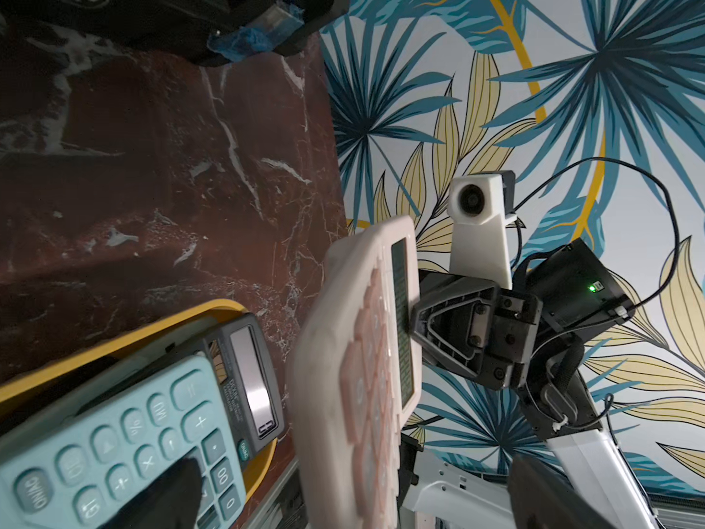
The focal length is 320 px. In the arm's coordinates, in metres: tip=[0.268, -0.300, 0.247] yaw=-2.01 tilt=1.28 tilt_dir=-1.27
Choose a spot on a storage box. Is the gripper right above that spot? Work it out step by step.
Storage box: at (44, 371)
Going straight down, the gripper lands at: (60, 434)
Gap right in the image ≈ -0.002 m
Gap up in the image ≈ 0.026 m
Image right, in the arm's axes = (cos(yaw), sin(yaw)) = (cos(-2.01), sin(-2.01)) = (-0.425, -0.905)
Image up, in the arm's axes = (-sin(yaw), cos(yaw)) = (0.905, -0.425)
Move = gap right · image right + gap up · image up = -0.002 · (-0.425, -0.905) + 0.026 · (0.905, -0.425) = (0.024, -0.009) m
New position = tip + move = (0.268, -0.300) + (0.024, -0.009) = (0.292, -0.309) m
Length of the move = √(0.024² + (-0.009)²) = 0.026 m
Lined up (within 0.02 m)? 0.026 ≥ 0.02, so no
